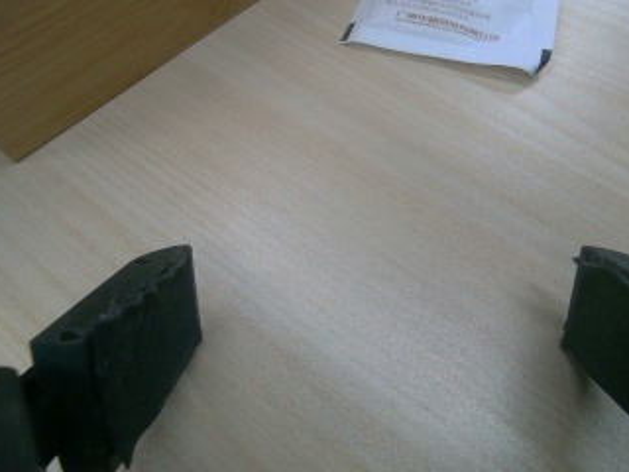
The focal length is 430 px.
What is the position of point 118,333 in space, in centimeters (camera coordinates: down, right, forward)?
(1.4, -2.8, 6.2)

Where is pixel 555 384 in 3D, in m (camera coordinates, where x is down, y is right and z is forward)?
(0.034, 0.055, 0.094)

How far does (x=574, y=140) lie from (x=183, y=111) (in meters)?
0.122

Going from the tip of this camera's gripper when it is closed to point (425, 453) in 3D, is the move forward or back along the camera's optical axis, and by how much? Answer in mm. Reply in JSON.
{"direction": "back", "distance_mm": 22}

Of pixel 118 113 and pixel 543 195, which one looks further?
pixel 118 113

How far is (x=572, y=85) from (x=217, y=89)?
0.117 meters

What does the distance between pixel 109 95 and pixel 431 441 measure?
13.5cm

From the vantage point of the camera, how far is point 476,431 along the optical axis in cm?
9.1

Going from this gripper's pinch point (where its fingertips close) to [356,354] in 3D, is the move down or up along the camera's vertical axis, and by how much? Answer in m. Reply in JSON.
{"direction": "down", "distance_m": 0.021}

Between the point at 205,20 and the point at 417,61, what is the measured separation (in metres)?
0.074

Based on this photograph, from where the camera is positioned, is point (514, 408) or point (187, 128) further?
point (187, 128)

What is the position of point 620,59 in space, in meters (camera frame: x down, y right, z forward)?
(-0.061, 0.106, 0.140)

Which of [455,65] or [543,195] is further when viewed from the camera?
[455,65]

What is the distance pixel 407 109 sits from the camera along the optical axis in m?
0.134

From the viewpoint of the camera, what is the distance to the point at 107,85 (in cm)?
13.5

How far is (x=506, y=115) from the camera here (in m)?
0.131

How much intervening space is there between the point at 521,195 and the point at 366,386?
69 millimetres

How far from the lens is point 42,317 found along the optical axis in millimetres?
108

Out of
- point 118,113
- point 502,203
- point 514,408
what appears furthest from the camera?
point 118,113

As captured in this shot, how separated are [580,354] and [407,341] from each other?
3.6 cm

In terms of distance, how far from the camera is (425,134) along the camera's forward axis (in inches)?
5.07

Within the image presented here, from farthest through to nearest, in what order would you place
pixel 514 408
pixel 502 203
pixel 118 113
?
1. pixel 118 113
2. pixel 502 203
3. pixel 514 408

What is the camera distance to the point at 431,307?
10.4 centimetres

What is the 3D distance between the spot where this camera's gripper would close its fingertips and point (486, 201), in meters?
0.037

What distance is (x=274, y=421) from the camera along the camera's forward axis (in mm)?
94

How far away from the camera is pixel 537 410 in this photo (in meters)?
0.092

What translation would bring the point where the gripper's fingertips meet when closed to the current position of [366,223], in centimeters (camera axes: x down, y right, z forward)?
(-1.0, -0.2, 0.4)
